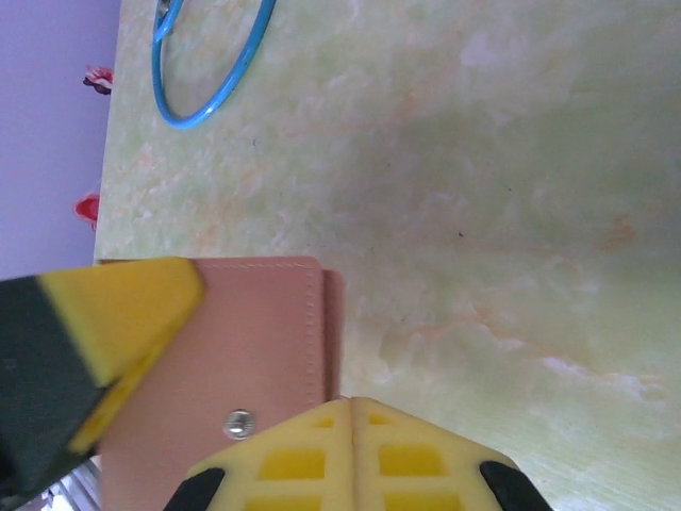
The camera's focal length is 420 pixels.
excess range of the spot at (182,413) relative to the spot at (487,466): 7 centimetres
deeper object, the spot at (176,86) vs the spot at (579,471): The spot at (176,86)
the spot at (330,390) distance from viewpoint: 13 centimetres
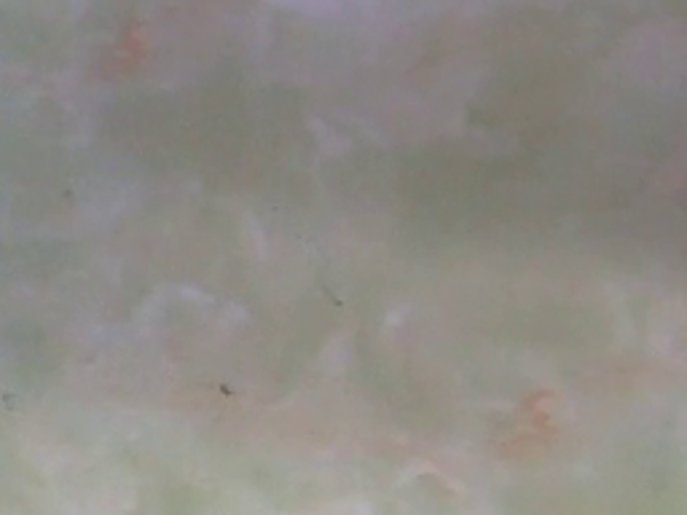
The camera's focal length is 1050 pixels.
deeper object, the spot at (36,291) vs the spot at (672,489): The spot at (36,291)
the spot at (589,384) distance from viewpoint: 20 centimetres
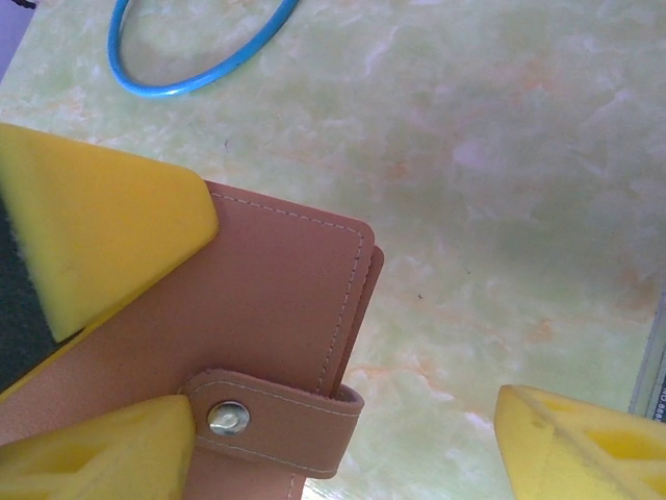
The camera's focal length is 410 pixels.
deeper object, the spot at (398,163) vs the spot at (532,410): The spot at (398,163)
the spot at (633,108) distance from viewpoint: 22 centimetres
